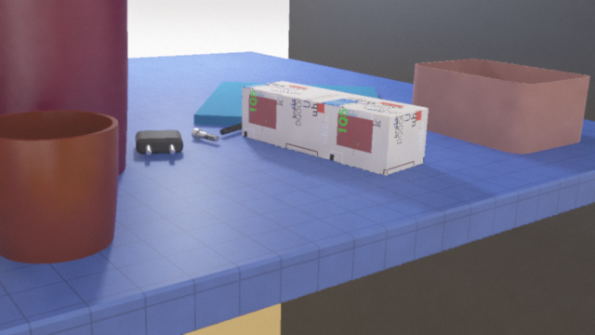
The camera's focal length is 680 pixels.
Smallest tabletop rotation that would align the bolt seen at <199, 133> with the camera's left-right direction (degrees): 39
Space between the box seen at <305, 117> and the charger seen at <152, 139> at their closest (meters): 0.062
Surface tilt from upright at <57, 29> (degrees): 2
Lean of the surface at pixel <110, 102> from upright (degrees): 3
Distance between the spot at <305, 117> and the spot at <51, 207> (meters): 0.273
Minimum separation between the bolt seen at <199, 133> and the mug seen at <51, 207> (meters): 0.172
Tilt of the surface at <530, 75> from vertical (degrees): 0
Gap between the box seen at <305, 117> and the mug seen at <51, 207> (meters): 0.200
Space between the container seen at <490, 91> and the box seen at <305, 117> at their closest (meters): 0.095
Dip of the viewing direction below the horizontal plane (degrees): 16
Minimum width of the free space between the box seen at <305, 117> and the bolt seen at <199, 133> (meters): 0.033
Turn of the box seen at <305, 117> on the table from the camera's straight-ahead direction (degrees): 47
